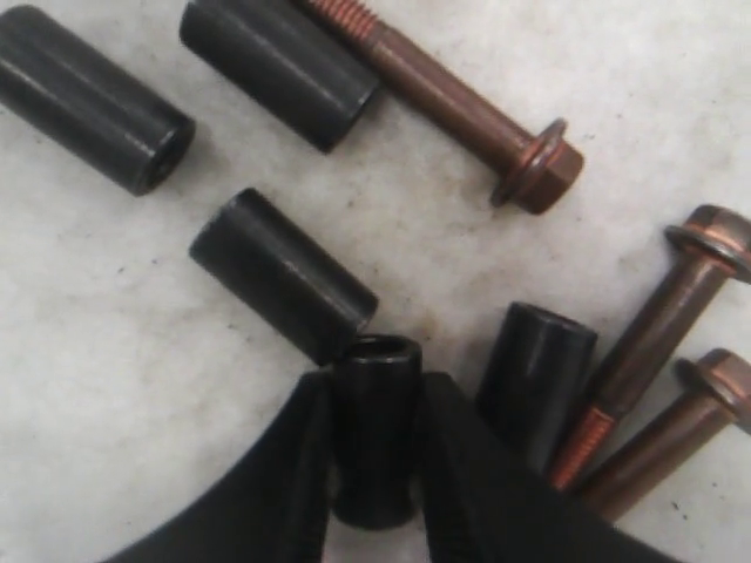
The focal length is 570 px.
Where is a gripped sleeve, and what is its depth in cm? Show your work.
Location: (377, 440)
Endpoints: (376, 334), (376, 529)
Size in the image = 529 − 334 = 195 px
Physical size ≈ 3.6 cm
Distance from the camera = focal length × physical size / size in the image = 570 × 3.6 / 195 = 10.5 cm
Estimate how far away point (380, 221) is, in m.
0.12
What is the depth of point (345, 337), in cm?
10.4
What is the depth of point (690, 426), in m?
0.12
